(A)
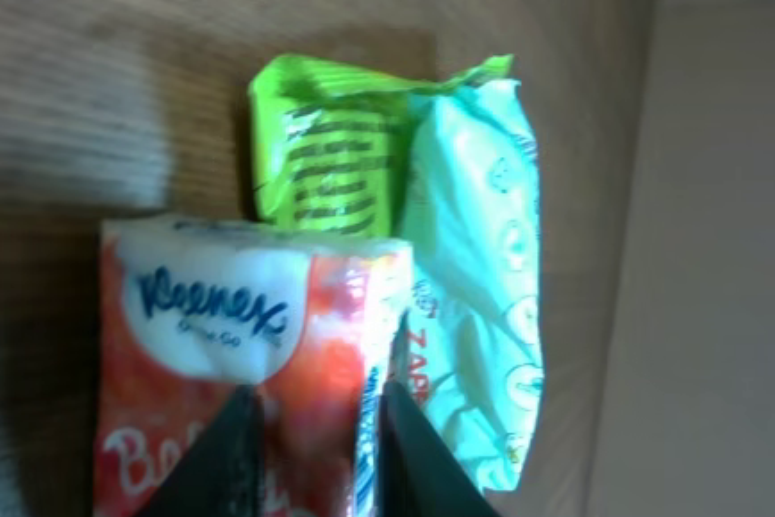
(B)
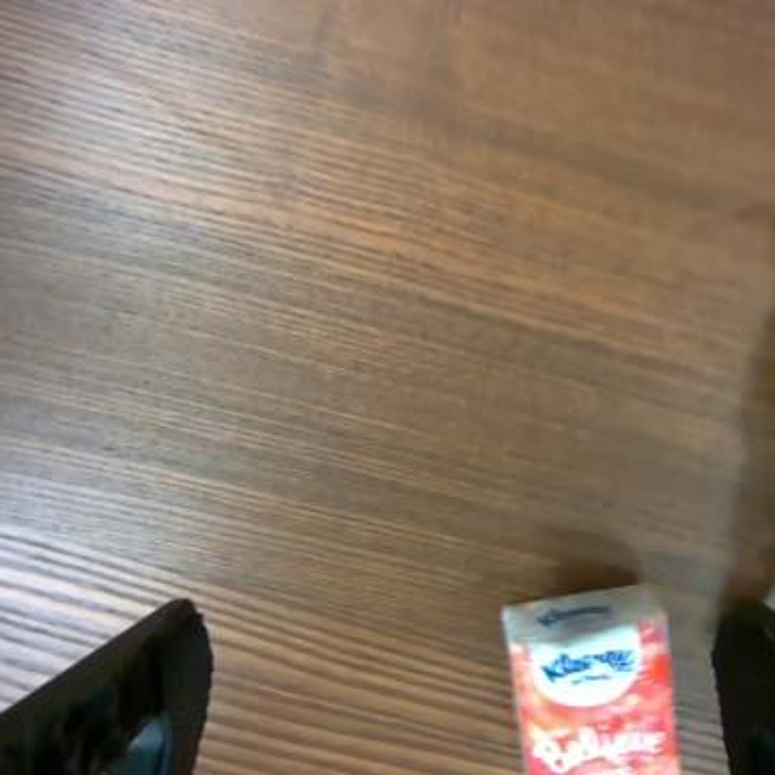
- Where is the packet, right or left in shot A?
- left
